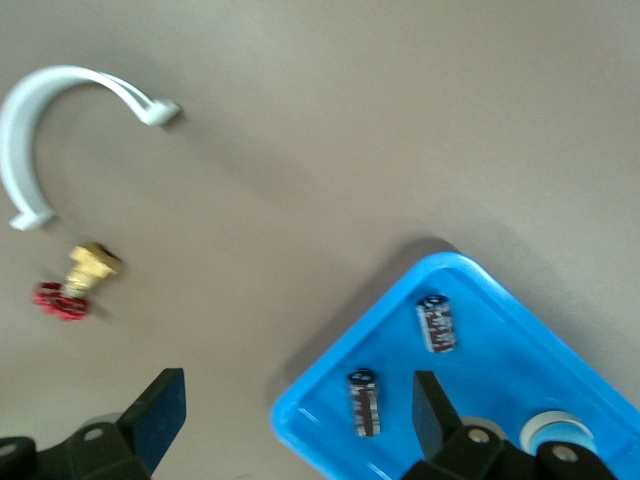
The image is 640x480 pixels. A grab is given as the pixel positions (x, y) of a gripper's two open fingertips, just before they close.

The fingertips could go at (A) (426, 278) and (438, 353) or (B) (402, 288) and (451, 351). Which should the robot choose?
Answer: A

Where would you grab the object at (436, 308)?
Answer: [[409, 322], [460, 311]]

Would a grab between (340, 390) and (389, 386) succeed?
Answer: Yes

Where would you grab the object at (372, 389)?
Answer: [[342, 397], [389, 395]]

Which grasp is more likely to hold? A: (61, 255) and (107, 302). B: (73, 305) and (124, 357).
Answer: A

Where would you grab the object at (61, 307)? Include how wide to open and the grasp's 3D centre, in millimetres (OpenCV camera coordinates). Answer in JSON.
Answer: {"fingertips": [[70, 262], [101, 293]], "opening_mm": 42, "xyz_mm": [-239, 34, 388]}

